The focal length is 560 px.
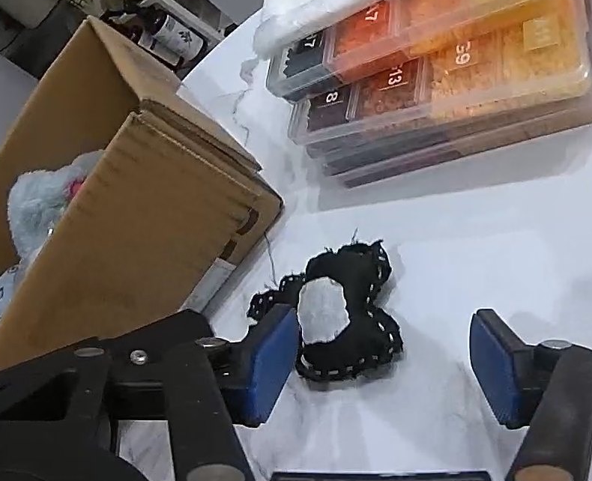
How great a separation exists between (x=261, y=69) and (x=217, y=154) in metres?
0.13

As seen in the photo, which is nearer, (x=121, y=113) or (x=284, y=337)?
(x=284, y=337)

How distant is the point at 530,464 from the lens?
6.0 cm

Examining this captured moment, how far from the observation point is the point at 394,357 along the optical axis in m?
0.21

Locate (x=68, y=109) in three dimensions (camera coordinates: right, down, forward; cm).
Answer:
(-15.2, -8.2, 34.0)

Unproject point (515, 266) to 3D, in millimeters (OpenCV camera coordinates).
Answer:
(80, 10, 194)

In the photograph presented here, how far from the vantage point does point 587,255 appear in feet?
0.58

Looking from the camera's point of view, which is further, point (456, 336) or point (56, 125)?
point (56, 125)

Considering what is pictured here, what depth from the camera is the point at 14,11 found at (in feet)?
5.28

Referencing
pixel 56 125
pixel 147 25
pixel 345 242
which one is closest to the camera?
pixel 345 242

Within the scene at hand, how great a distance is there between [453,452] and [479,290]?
2.42 inches

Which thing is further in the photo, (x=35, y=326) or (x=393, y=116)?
(x=35, y=326)

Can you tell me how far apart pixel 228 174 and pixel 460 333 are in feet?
0.39

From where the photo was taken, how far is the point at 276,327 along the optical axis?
0.13m

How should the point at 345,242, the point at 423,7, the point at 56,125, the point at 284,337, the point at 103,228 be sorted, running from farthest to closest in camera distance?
the point at 56,125, the point at 345,242, the point at 103,228, the point at 423,7, the point at 284,337

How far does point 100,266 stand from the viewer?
238mm

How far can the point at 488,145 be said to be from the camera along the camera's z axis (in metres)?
0.21

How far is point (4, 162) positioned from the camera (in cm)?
33.7

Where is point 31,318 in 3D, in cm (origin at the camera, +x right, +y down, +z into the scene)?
(-12.2, 3.7, 23.4)

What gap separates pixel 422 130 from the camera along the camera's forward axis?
211 millimetres

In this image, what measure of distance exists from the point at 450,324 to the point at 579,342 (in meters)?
0.05

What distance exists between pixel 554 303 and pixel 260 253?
15.1 centimetres

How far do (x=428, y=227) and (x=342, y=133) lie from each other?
0.05m
